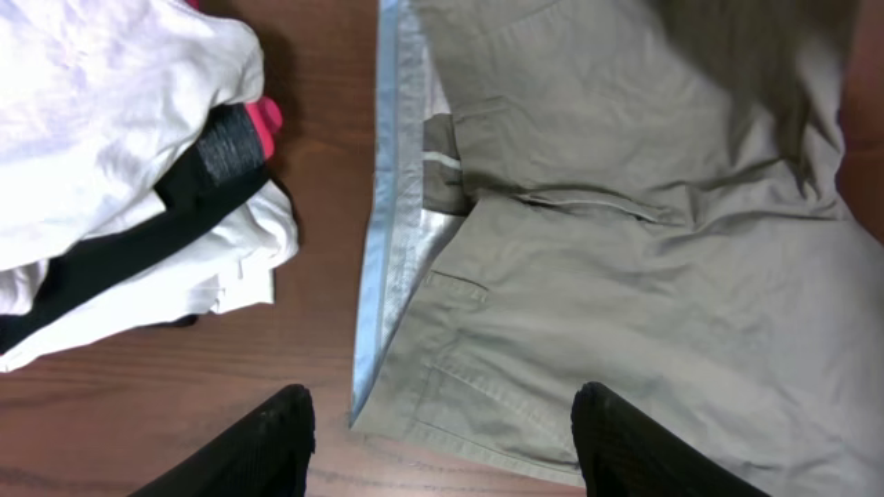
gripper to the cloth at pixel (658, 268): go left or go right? right
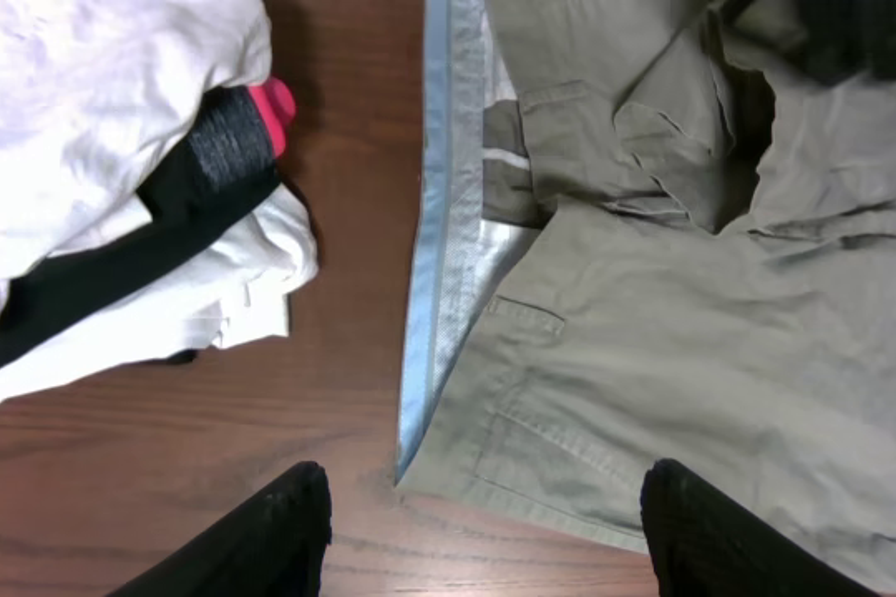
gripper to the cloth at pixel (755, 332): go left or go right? right
